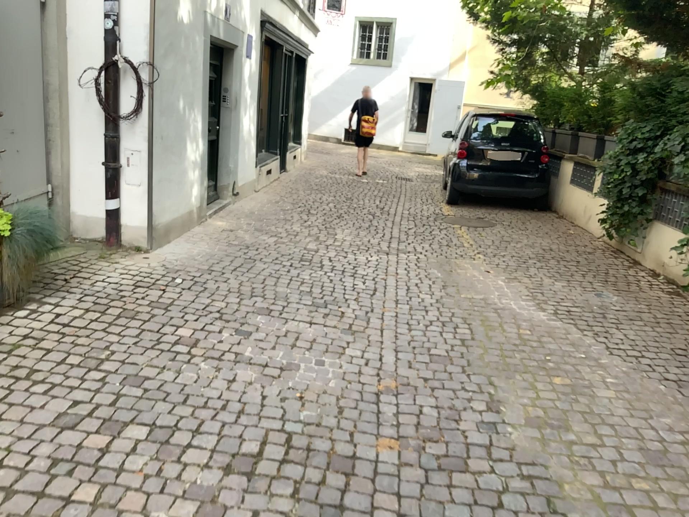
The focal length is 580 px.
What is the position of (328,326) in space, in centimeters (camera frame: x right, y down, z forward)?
(-7, 44, 376)

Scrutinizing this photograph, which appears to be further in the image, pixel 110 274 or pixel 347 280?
pixel 347 280

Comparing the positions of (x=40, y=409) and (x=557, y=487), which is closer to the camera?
(x=557, y=487)

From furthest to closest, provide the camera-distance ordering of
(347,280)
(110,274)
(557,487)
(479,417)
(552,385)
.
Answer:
1. (347,280)
2. (110,274)
3. (552,385)
4. (479,417)
5. (557,487)

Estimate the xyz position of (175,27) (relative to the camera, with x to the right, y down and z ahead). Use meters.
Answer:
(-1.33, -1.88, 4.66)

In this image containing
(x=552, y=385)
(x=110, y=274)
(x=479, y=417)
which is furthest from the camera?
(x=110, y=274)

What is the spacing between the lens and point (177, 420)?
8.18ft

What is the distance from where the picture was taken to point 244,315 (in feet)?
12.3

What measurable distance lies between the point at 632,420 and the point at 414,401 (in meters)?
1.08

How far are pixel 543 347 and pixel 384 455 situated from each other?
5.62 feet

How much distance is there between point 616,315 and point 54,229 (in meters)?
4.03

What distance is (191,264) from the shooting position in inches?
182

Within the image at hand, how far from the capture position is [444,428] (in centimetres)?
268

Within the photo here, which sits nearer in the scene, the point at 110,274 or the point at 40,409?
the point at 40,409

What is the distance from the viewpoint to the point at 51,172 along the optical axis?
14.8ft

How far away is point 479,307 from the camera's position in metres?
4.45

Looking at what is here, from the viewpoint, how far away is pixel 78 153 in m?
4.73

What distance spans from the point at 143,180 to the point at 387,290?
2187 millimetres

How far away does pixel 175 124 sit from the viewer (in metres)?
4.98

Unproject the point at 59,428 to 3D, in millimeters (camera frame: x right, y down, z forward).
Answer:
(-1140, 690, 2348)

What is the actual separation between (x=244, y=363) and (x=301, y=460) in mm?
873

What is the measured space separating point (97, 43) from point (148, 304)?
7.44ft

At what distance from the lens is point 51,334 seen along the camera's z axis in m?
3.12
